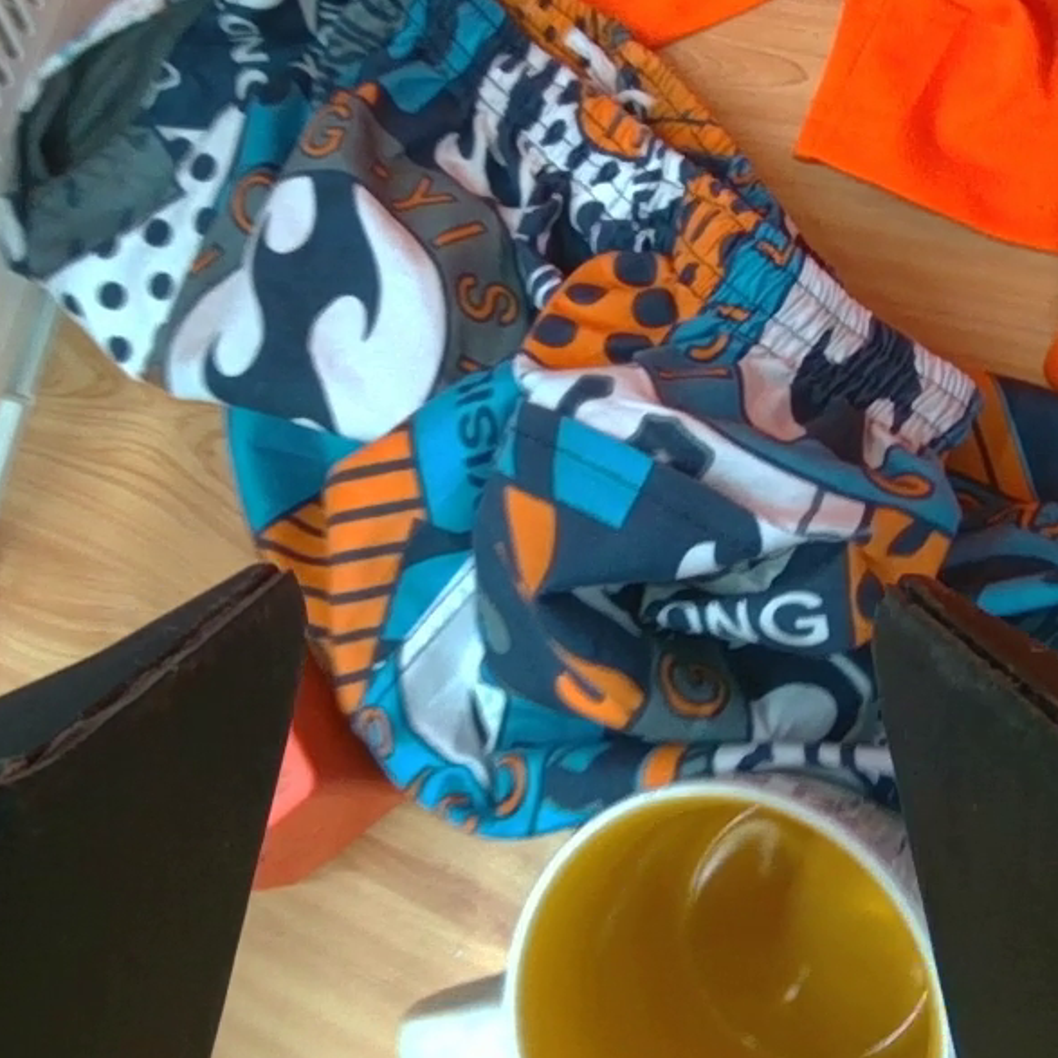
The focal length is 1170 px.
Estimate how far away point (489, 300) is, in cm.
35.6
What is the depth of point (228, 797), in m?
0.126
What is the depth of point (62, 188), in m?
0.424
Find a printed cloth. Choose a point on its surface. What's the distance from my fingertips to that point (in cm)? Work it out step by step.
Where the fingertips would meet: at (576, 602), depth ≈ 14.9 cm
Printed cloth: at (608, 460), depth ≈ 25.9 cm
Ahead = object depth − fingertip depth = 25.9 − 14.9 = 11.0 cm
Right of the fingertips ≈ 0.7 cm
Down from the fingertips ≈ -1.9 cm
Total distance = √(ahead² + right² + down²) = √(11.0² + 0.7² + (-1.9)²) = 11.2 cm
